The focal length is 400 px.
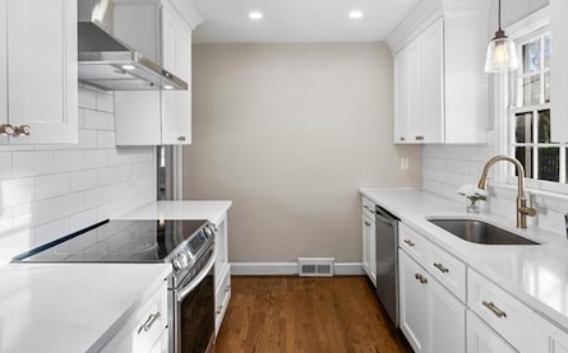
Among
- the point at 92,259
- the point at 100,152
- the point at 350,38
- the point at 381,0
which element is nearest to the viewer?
the point at 92,259

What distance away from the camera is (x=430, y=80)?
314 cm

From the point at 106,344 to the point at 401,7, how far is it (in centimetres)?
305

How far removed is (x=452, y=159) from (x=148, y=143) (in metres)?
2.49

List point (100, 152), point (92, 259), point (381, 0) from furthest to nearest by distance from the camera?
1. point (381, 0)
2. point (100, 152)
3. point (92, 259)

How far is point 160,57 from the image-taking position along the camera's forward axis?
8.71ft

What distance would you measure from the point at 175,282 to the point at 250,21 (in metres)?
2.51

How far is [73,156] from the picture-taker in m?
2.13

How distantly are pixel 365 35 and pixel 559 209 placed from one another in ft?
7.96

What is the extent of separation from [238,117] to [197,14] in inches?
47.5

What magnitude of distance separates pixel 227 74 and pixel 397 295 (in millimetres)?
2656

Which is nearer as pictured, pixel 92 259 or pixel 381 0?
pixel 92 259

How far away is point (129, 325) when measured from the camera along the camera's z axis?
1.26 m

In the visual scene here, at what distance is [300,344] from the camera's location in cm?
286

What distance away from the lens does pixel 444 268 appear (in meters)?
2.04

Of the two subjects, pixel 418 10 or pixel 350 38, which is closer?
pixel 418 10

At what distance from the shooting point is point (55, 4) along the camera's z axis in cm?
132

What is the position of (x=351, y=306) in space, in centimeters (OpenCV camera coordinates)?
(57, 110, 348)

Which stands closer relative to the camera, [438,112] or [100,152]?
[100,152]

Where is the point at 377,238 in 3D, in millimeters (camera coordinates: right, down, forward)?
(791, 525, 3452)

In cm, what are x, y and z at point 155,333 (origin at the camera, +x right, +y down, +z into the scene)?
(-47, 57, 150)

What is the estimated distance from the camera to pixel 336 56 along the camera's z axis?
414 centimetres

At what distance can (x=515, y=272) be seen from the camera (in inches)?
60.3
